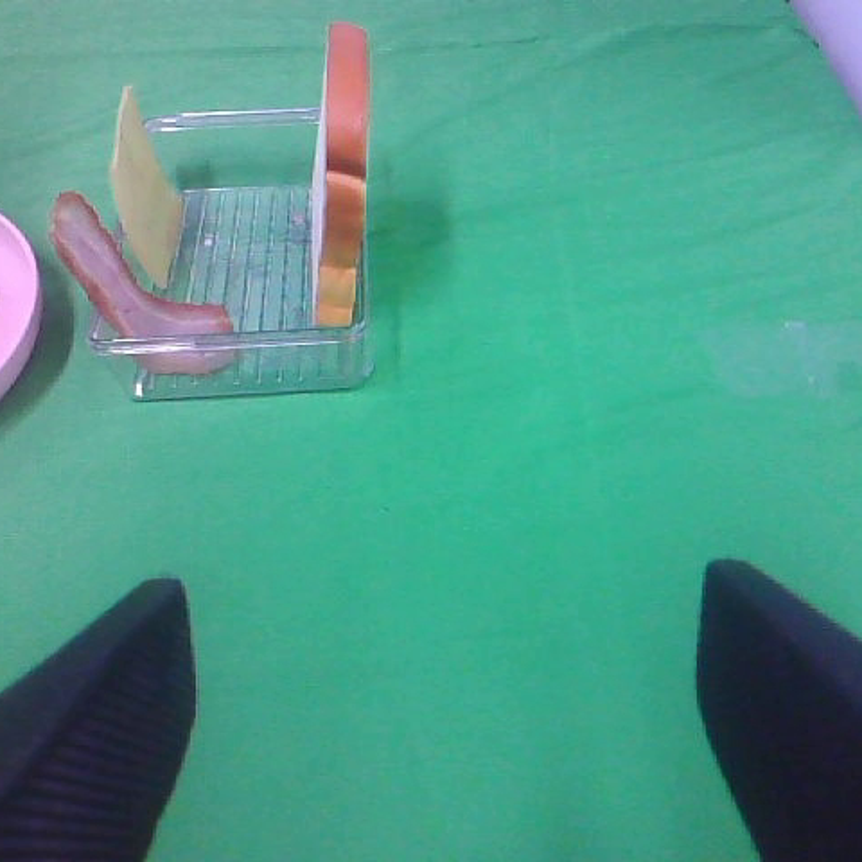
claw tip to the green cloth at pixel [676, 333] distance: 39.6 centimeters
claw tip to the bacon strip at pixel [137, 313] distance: 37.6 centimeters
